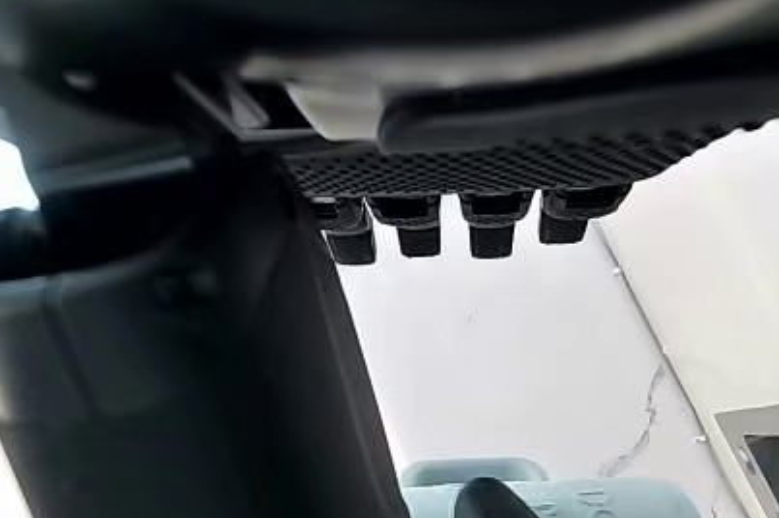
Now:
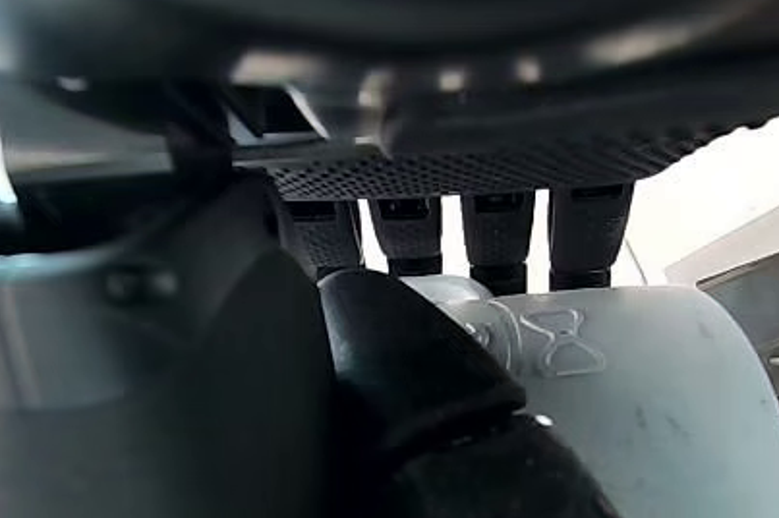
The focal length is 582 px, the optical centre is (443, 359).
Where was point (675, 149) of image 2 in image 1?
on the gripper
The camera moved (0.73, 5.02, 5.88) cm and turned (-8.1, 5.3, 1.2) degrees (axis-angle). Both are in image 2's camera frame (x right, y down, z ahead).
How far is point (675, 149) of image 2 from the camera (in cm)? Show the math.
In image 1: it moves with the camera, so can't triangulate
Depth by eye ≈ 7.5 cm
